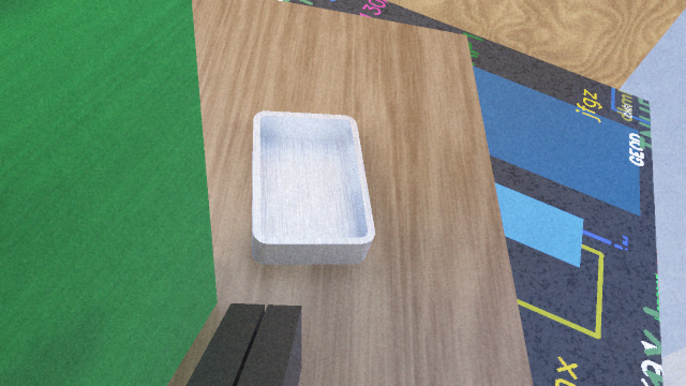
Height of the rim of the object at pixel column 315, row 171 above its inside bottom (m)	0.018
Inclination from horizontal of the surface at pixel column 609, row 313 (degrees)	0
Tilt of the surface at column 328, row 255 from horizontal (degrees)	90
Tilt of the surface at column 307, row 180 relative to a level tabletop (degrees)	0
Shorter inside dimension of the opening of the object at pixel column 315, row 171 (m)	0.055
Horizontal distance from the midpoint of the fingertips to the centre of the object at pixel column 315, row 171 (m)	0.137
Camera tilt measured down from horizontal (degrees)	52
